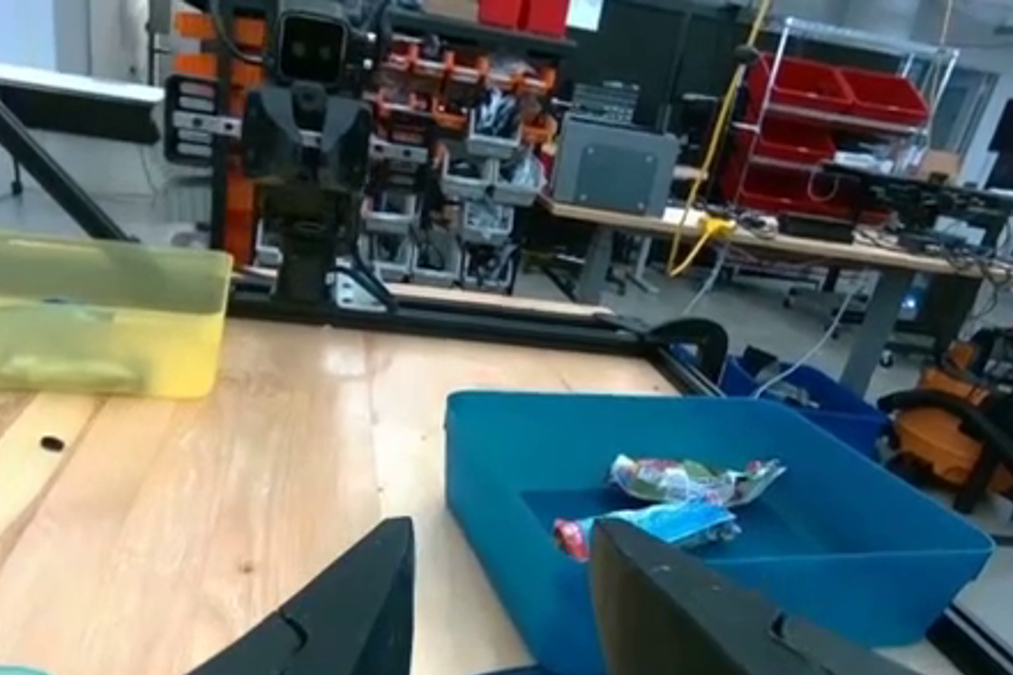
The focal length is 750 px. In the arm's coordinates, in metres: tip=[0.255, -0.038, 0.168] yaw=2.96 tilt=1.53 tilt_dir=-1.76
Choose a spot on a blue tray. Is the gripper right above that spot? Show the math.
Blue tray: at (859, 565)
Spot straight below the gripper: below the image
Error right in the image: about 0.209 m
Error up in the image: about 0.202 m
Image right, in the arm's axes = (cos(yaw), sin(yaw)) = (cos(2.96), sin(2.96)) = (-0.984, 0.181)
Image up, in the arm's axes = (-sin(yaw), cos(yaw)) = (-0.181, -0.984)
Move = error right * image right + error up * image up = 0.209 * (-0.984, 0.181) + 0.202 * (-0.181, -0.984) = (-0.242, -0.161) m
Goal = tip + move = (0.255, -0.038) + (-0.242, -0.161) = (0.013, -0.199) m
Distance to move = sqrt((-0.242)^2 + (-0.161)^2) = 0.291 m
Lined up (within 0.02 m)? 0.291 >= 0.02, so no
